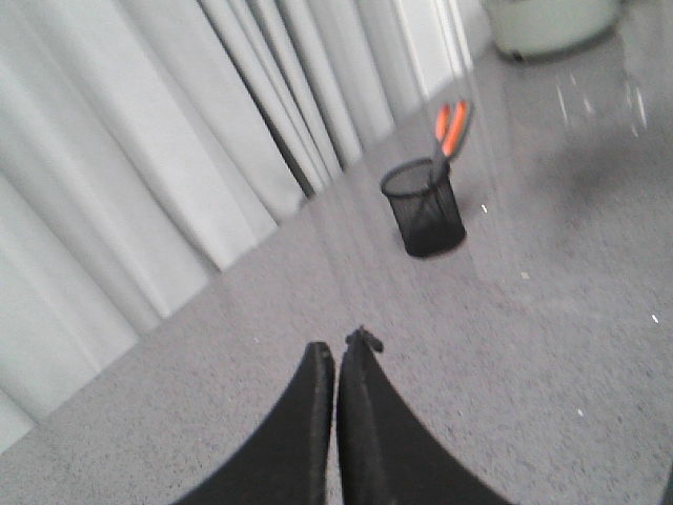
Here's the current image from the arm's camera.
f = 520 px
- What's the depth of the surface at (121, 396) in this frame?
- ~24.9 inches
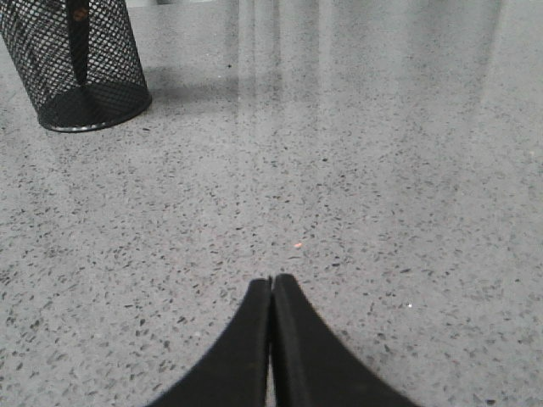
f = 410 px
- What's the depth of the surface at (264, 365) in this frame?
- ~2.9 inches
